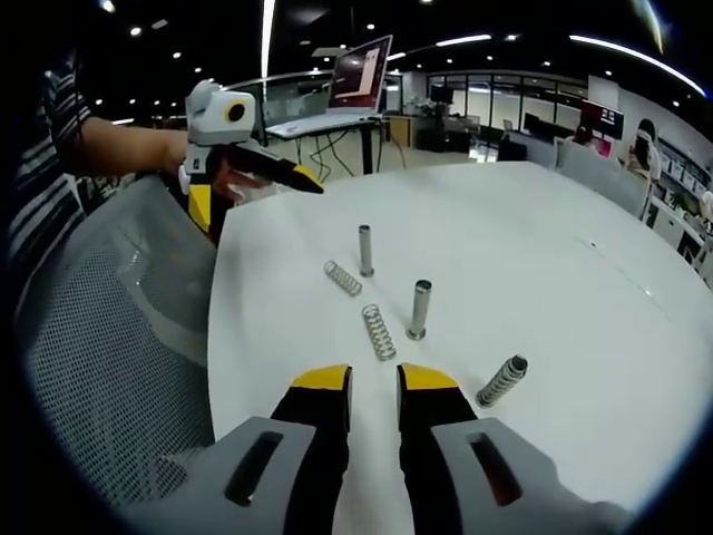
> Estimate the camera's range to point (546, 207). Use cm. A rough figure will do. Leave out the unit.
42
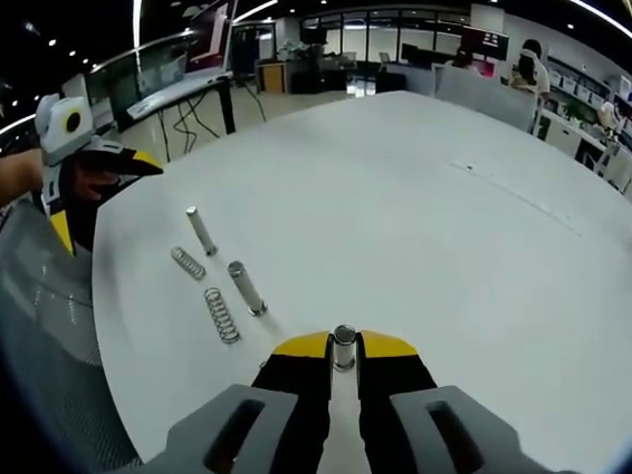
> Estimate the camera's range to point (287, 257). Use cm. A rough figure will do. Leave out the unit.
23
